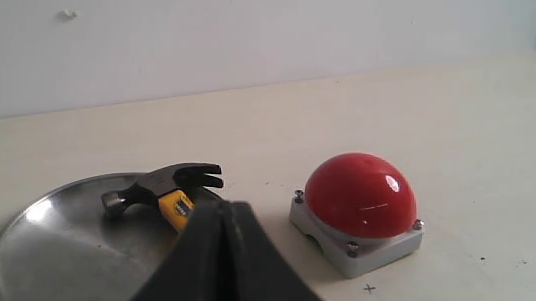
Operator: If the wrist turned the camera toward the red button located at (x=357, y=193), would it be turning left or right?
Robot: Right
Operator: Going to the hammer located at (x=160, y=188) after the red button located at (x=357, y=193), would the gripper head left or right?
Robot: Left
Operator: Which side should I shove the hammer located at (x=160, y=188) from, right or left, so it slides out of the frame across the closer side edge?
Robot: Right
